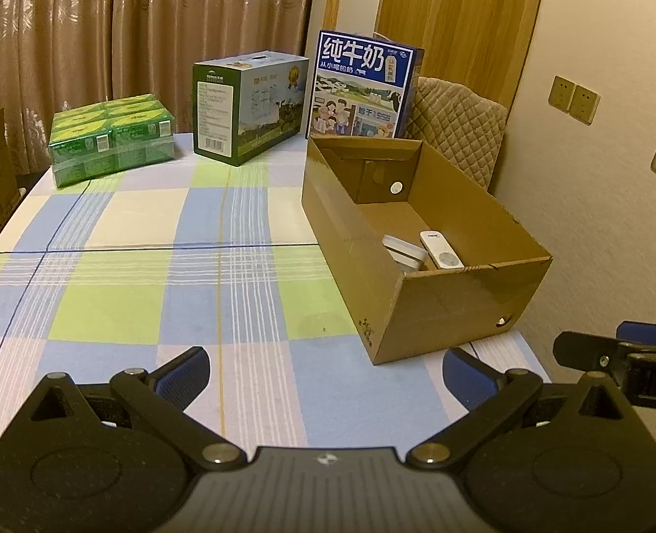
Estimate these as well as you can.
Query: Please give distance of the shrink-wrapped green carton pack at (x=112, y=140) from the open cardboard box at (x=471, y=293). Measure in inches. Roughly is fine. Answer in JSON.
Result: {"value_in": 26}
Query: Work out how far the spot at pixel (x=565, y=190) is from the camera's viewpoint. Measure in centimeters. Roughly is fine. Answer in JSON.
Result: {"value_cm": 81}
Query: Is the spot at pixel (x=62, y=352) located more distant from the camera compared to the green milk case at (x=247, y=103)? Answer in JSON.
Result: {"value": false}
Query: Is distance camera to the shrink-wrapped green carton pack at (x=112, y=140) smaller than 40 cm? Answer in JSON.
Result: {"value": false}
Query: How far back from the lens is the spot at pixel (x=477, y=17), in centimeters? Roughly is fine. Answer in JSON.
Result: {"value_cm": 74}
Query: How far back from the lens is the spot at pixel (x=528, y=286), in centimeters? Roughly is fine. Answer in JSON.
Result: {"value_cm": 38}
